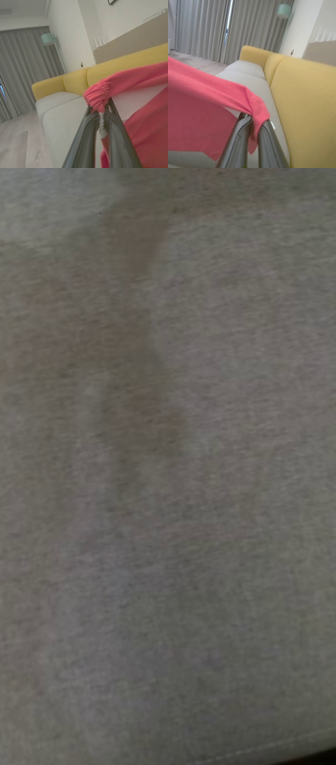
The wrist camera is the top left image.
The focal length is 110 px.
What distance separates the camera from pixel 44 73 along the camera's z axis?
3.19 m

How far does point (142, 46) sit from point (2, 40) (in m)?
3.12

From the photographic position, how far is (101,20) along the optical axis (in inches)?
66.70

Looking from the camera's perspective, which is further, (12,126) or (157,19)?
(12,126)

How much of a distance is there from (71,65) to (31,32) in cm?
145.9

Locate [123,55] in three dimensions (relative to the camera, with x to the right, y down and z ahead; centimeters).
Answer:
(41.8, -30.3, 117.7)

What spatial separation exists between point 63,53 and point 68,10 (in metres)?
1.07

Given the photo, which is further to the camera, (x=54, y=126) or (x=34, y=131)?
(x=34, y=131)

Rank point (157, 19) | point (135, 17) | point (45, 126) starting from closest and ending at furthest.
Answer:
point (157, 19)
point (45, 126)
point (135, 17)

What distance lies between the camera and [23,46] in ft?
9.95

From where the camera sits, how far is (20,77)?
299.0cm

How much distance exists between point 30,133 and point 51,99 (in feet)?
1.81

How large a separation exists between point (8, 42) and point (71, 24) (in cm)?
180.5

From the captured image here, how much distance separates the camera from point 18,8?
270.4 centimetres

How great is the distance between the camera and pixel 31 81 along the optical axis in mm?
3076

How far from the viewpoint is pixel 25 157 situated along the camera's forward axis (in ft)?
3.75

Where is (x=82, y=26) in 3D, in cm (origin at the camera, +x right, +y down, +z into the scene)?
(-1.0, -82.7, 168.5)

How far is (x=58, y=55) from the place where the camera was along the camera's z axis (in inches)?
131.36

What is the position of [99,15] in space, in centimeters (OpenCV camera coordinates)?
(23.5, -99.9, 168.5)

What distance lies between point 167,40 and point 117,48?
54.4 centimetres

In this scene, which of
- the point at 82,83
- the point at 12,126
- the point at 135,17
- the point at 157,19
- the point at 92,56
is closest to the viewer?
the point at 157,19

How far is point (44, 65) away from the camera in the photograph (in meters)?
3.20
